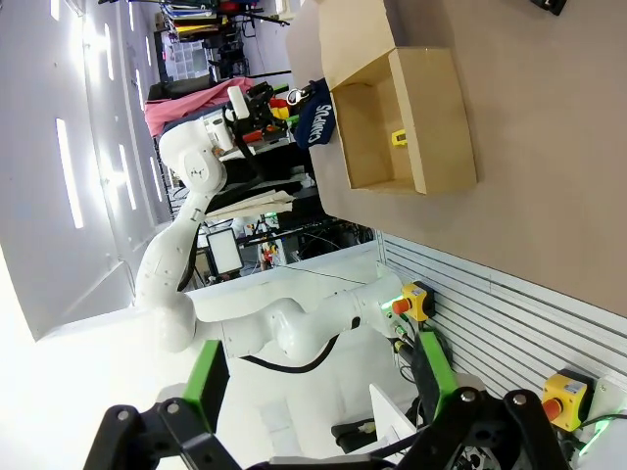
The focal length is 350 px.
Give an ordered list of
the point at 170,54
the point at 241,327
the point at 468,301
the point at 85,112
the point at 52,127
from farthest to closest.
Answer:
the point at 170,54, the point at 85,112, the point at 52,127, the point at 241,327, the point at 468,301

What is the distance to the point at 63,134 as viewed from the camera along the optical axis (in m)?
2.754

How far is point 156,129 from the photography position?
1.955m

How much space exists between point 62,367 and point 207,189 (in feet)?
6.037

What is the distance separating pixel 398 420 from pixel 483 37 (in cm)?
112.6

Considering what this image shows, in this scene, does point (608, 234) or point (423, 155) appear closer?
point (608, 234)

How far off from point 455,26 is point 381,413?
124.2cm

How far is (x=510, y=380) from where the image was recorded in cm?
62.9

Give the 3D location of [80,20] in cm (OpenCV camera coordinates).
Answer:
(-302.6, -287.6, 320.8)

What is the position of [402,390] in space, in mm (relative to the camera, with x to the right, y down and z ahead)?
(637, 1077, 2369)

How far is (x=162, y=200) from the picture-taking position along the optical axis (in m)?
6.452

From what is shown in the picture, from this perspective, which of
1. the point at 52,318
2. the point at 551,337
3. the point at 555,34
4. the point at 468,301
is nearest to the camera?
the point at 555,34

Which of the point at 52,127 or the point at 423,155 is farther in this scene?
the point at 52,127

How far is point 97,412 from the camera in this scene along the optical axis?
178.9 cm

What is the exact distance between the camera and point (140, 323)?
1791mm

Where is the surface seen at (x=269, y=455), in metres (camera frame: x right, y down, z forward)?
(-0.316, 1.522, 2.194)

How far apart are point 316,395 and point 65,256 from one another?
2.322 m

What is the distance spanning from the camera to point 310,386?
7.150 feet

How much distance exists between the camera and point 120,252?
3990 millimetres

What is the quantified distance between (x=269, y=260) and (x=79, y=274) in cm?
197.8

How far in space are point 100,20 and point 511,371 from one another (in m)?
6.162

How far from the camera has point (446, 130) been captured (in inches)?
15.00

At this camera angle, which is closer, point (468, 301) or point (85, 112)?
point (468, 301)
